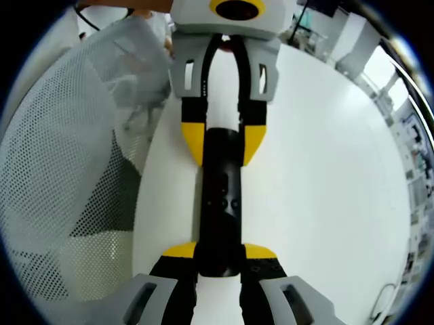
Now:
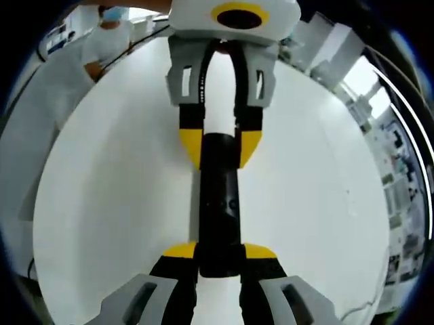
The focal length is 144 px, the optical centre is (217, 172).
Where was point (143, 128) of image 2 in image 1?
[293, 137]
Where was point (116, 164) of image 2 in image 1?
[288, 173]
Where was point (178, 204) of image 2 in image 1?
[334, 202]
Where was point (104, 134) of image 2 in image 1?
hidden
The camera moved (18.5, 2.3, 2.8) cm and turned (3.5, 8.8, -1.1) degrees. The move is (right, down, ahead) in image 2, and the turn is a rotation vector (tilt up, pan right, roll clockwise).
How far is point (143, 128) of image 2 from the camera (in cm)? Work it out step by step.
Same point in image 1: (293, 137)
Lens distortion: too large to triangulate
Depth ~ 17.4 cm
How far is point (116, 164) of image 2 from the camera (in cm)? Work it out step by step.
Same point in image 1: (288, 173)
Lens distortion: too large to triangulate
Depth ~ 14.5 cm
